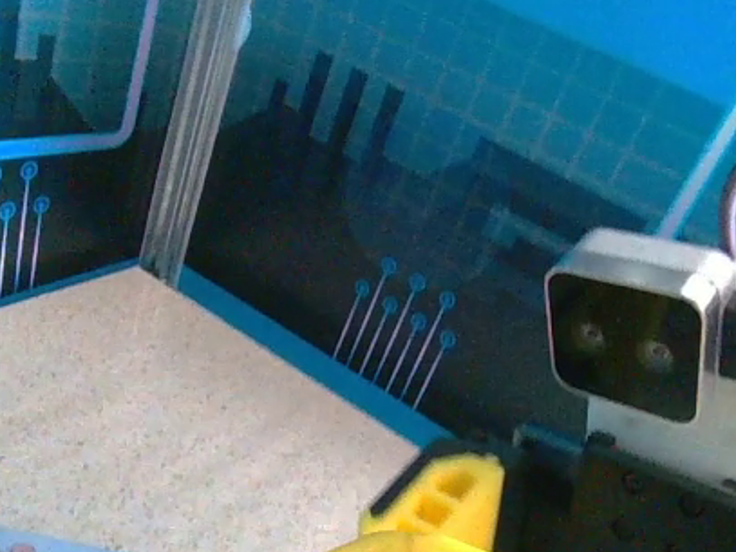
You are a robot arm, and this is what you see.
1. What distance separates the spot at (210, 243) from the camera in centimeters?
86.2 cm
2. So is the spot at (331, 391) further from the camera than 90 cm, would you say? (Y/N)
N
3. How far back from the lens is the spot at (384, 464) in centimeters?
66.9 cm
